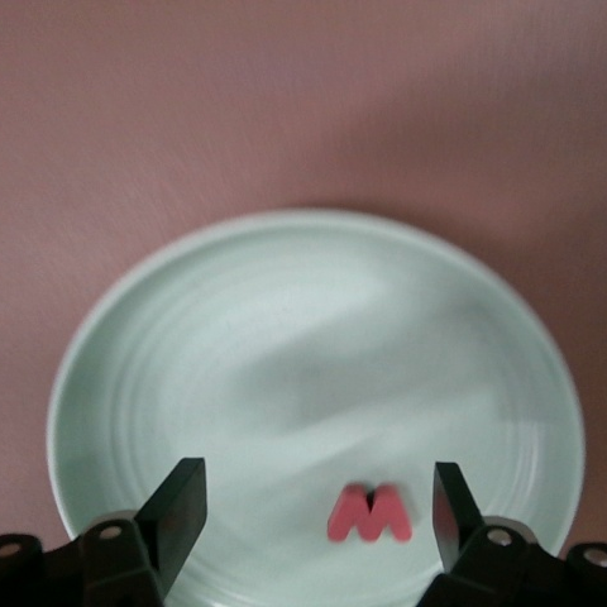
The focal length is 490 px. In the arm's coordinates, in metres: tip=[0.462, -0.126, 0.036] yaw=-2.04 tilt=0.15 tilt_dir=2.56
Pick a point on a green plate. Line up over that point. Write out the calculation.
Green plate: pixel (309, 350)
Where the gripper would land: (327, 436)
Offset right in the picture: about -0.006 m
Offset up in the picture: about 0.038 m
Picture right, in the arm's axes = (cos(yaw), sin(yaw)) = (cos(-2.04), sin(-2.04)) = (-0.452, -0.892)
Picture up, in the arm's axes = (-sin(yaw), cos(yaw)) = (0.892, -0.452)
Move = offset right * picture right + offset up * picture up = -0.006 * (-0.452, -0.892) + 0.038 * (0.892, -0.452) = (0.037, -0.012) m
New position = tip + move = (0.462, -0.126) + (0.037, -0.012) = (0.499, -0.138) m
Distance to move = sqrt(0.037^2 + (-0.012)^2) = 0.039 m
Lined up before moving (within 0.02 m)? 0.039 >= 0.02, so no
